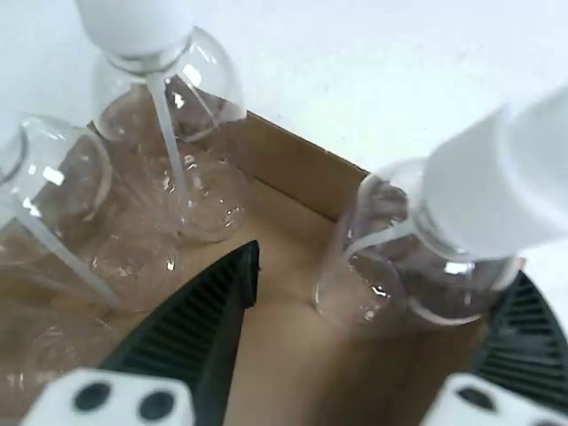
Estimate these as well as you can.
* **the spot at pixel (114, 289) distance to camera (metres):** 0.17
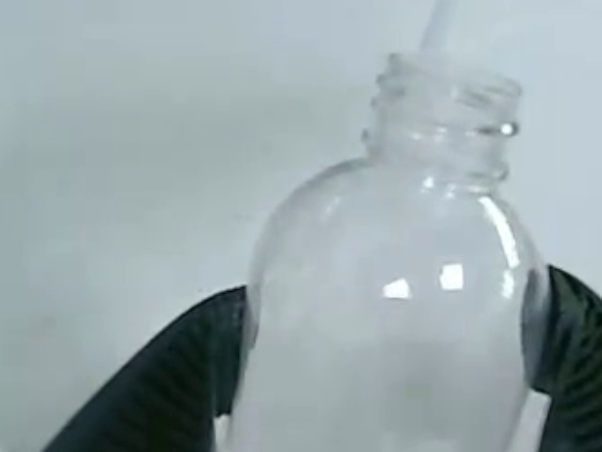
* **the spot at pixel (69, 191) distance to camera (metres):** 0.32
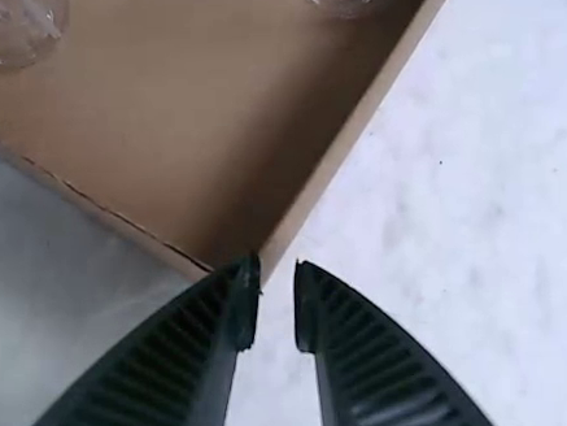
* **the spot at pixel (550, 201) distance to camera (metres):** 0.21
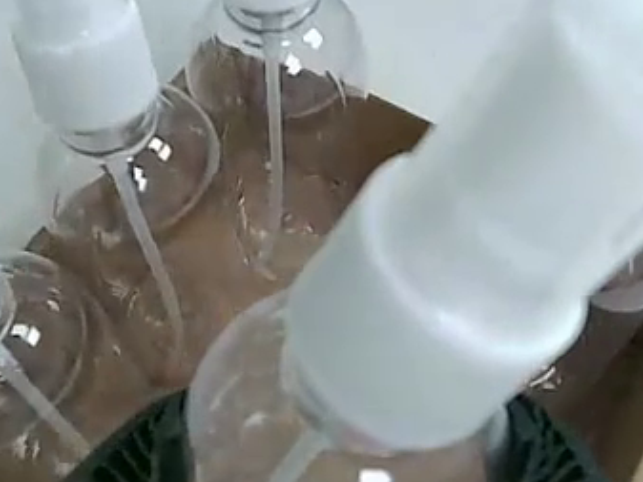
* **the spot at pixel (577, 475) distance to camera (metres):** 0.11
